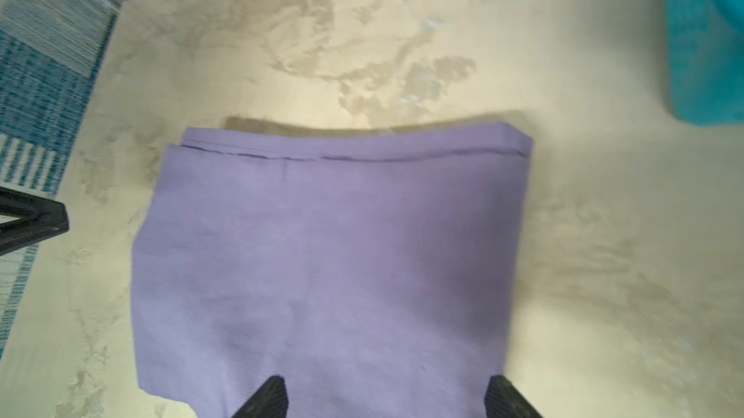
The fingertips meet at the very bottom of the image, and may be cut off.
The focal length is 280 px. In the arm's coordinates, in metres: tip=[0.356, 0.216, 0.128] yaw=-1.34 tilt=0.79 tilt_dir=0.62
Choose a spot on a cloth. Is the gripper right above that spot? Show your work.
Cloth: at (323, 256)
Spot straight below the gripper: (444, 355)
Error right in the picture ≈ -0.079 m
Error up in the picture ≈ 0.064 m
Picture right, in the arm's axes = (cos(yaw), sin(yaw)) = (cos(-1.34), sin(-1.34)) = (0.229, -0.973)
Picture up, in the arm's axes = (-sin(yaw), cos(yaw)) = (0.973, 0.229)
Move = error right × picture right + error up × picture up = -0.079 × (0.229, -0.973) + 0.064 × (0.973, 0.229) = (0.044, 0.092) m
New position = tip + move = (0.356, 0.216) + (0.044, 0.092) = (0.400, 0.308) m
Distance to move = √(0.044² + 0.092²) = 0.102 m
Lined up (within 0.02 m)? 0.102 ≥ 0.02, so no
